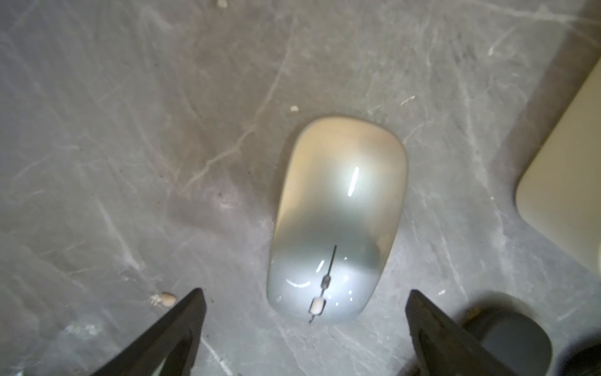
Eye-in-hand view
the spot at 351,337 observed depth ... 14.5 centimeters
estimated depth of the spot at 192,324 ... 8.7 centimeters
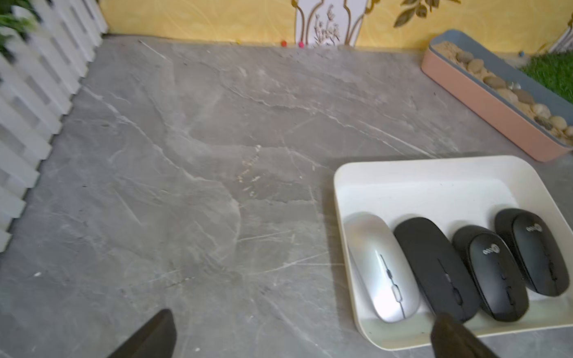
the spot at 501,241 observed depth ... 30.8 centimeters
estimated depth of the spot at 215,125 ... 40.8 centimeters
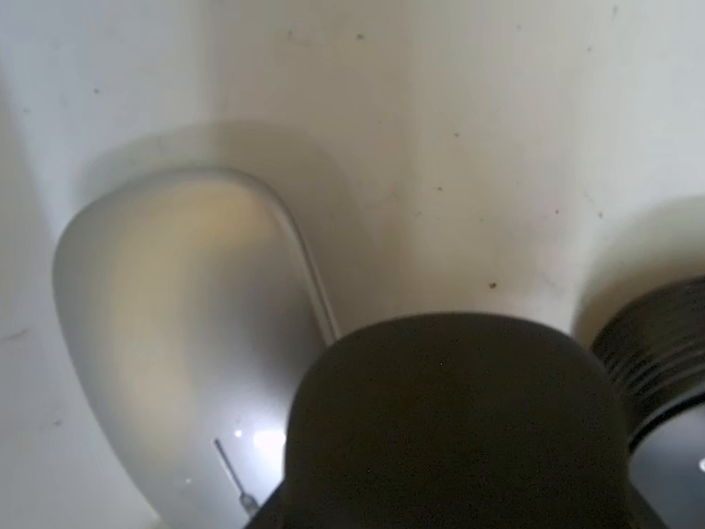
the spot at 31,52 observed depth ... 10.9 centimeters
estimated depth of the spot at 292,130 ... 10.8 centimeters
